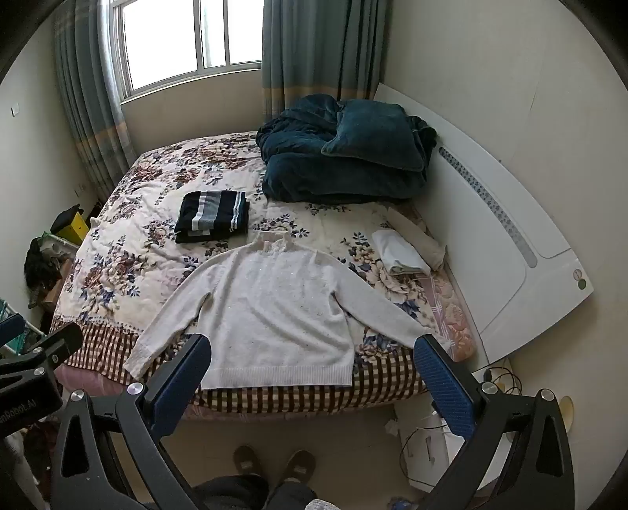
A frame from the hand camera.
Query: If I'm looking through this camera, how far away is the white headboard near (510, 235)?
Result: 579 mm
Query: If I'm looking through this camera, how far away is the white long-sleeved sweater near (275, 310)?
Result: 732 mm
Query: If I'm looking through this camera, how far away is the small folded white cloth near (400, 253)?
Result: 866 mm
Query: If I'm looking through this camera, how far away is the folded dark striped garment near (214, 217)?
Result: 896 mm
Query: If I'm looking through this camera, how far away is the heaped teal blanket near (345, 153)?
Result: 873 mm
